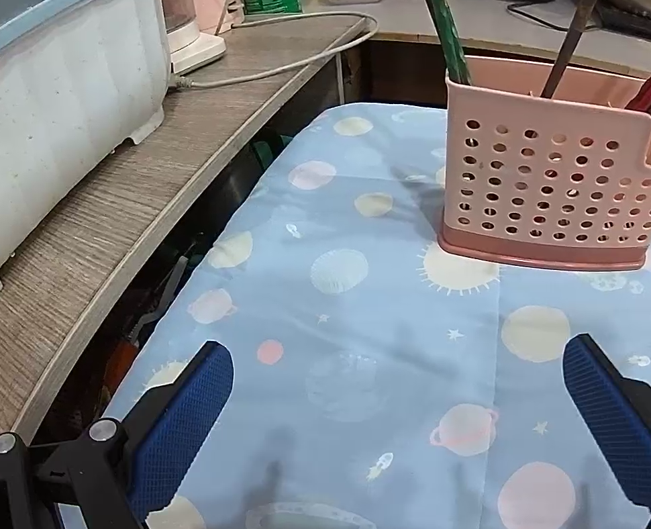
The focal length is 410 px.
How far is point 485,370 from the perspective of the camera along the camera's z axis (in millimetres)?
252

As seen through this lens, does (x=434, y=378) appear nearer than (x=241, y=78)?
Yes

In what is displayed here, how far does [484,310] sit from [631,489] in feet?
0.770

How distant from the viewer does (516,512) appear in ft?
0.617

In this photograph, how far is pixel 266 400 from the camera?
266 mm

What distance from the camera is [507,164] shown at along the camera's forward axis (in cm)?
24.8

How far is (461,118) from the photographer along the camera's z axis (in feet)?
0.783

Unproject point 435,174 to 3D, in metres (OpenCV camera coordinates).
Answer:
(0.109, -0.090, 0.393)

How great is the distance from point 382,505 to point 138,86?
391 mm

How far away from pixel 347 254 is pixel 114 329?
352mm

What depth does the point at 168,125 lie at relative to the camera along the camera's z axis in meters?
0.412

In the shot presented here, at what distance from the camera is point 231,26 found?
2.079 ft

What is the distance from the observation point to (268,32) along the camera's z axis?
1.940 ft

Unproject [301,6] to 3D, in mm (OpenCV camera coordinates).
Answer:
(-73, -555, 774)

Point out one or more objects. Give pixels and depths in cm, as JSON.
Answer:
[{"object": "pink utensil holder", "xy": [555, 181], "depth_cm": 24.1}, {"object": "planet-print tablecloth", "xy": [394, 456], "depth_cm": 22.8}]

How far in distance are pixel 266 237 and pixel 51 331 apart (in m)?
0.202

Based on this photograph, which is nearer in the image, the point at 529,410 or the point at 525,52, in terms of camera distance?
the point at 529,410
